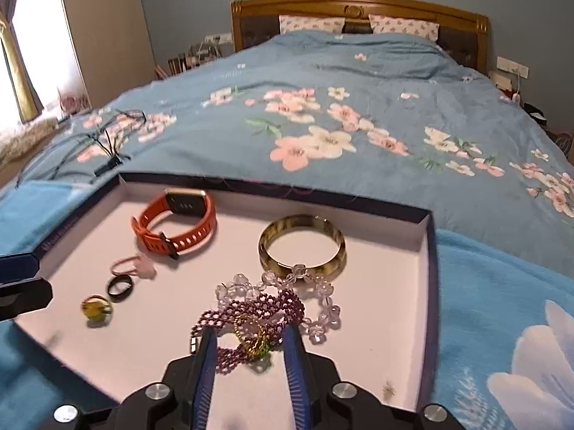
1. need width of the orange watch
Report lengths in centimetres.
roughly 6.5 cm
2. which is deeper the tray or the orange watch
the orange watch
